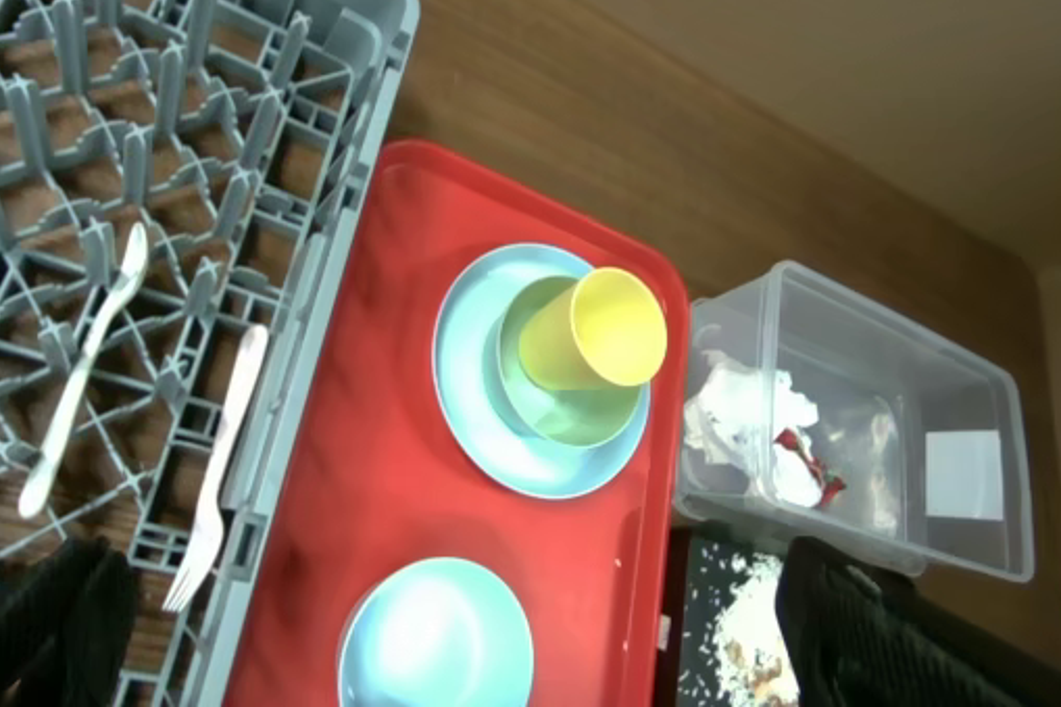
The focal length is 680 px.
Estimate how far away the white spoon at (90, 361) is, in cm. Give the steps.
Physical size ≈ 15.8 cm
Edges: (23, 517), (147, 234)
Size in the image = √((147 - 23)² + (517 - 234)²) = 309 px
Depth = focal length · physical size / size in the image = 680 · 15.8 / 309 = 34.8 cm
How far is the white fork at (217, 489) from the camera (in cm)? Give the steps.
Physical size ≈ 15.7 cm
Edges: (182, 611), (264, 326)
Size in the image = √((264 - 182)² + (611 - 326)²) = 297 px
Depth = focal length · physical size / size in the image = 680 · 15.7 / 297 = 35.9 cm
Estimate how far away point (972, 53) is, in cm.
59.8
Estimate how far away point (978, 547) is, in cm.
58.6
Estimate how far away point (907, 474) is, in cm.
65.7
